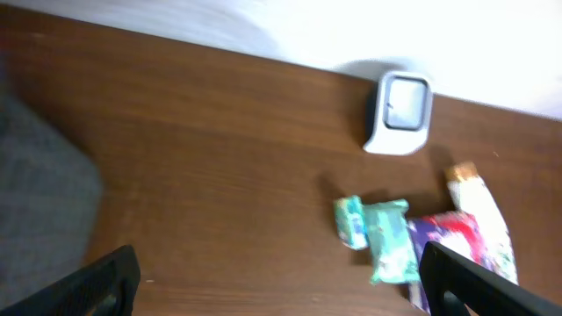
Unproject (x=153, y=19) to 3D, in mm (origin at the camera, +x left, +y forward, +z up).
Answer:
(210, 459, 226)

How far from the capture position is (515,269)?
45.8cm

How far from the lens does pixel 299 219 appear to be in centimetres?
46.3

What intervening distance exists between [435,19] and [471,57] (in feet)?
0.38

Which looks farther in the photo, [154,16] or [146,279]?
[154,16]

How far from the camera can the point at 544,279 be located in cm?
51.0

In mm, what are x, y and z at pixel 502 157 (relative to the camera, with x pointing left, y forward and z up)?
(-432, 554, 3)

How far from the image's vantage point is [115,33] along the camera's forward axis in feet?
1.58

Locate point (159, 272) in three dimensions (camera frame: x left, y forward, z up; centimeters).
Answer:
(18.0, 41.3, -16.6)

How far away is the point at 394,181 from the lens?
0.51 metres

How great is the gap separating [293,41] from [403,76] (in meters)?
0.18

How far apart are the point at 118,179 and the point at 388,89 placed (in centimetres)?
44.0

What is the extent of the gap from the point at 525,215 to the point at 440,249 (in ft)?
2.01

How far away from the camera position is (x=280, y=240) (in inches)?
17.76

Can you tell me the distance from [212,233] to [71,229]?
17.9 centimetres

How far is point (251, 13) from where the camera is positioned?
420mm

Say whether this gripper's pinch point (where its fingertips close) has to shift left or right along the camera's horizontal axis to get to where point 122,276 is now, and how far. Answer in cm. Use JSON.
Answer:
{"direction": "left", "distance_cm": 4.8}

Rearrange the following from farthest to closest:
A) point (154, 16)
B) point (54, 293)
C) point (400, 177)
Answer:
1. point (400, 177)
2. point (154, 16)
3. point (54, 293)

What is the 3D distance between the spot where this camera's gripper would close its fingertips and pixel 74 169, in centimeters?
33.5

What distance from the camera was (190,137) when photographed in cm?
46.4

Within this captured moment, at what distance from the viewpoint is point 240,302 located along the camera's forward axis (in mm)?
422

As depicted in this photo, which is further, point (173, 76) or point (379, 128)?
point (173, 76)

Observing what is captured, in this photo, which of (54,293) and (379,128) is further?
(379,128)

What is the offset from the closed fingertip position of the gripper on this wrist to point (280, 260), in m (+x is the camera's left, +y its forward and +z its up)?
(0.002, 0.349, -0.125)

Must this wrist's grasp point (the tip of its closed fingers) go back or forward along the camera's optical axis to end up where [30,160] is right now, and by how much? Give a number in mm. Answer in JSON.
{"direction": "forward", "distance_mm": 143}

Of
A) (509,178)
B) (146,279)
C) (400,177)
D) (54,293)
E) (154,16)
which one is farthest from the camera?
(509,178)

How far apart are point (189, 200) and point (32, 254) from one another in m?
0.20
